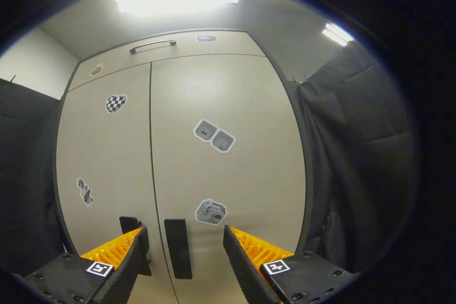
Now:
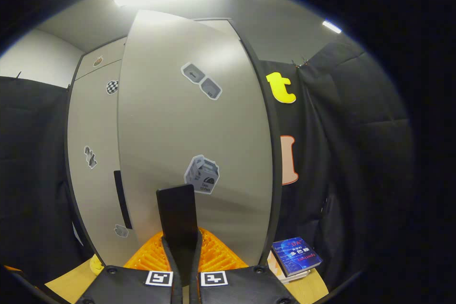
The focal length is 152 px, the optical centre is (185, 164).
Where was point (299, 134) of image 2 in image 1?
hidden
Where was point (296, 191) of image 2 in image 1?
hidden
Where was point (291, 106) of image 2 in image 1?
hidden
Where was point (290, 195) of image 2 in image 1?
hidden
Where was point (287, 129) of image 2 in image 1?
hidden
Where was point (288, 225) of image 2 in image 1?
hidden
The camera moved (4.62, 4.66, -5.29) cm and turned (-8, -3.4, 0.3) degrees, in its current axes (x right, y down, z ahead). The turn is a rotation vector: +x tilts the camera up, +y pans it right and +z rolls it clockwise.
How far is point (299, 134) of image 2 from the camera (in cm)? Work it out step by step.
Match in image 1: hidden, so can't triangulate
Depth: about 72.2 cm
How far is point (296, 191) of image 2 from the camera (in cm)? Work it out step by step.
Match in image 1: hidden, so can't triangulate
Depth: about 74.3 cm
